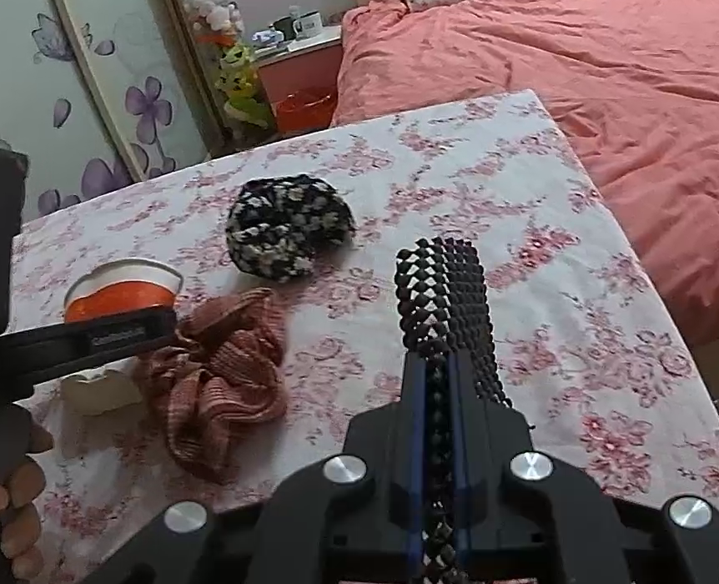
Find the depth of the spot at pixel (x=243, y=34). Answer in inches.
86.9 inches
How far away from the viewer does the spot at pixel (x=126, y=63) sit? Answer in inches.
69.7 inches
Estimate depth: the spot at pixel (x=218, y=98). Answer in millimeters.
2414 millimeters
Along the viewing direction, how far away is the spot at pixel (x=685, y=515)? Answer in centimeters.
6.1 centimeters
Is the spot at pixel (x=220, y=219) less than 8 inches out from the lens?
no
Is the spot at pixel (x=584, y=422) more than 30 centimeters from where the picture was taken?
no
